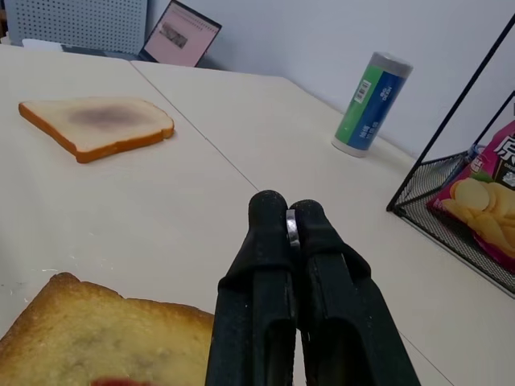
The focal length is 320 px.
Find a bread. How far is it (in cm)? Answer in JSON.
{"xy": [95, 128], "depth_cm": 31.0}
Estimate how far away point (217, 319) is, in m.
0.061
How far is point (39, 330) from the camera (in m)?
0.140
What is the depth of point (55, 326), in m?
0.143
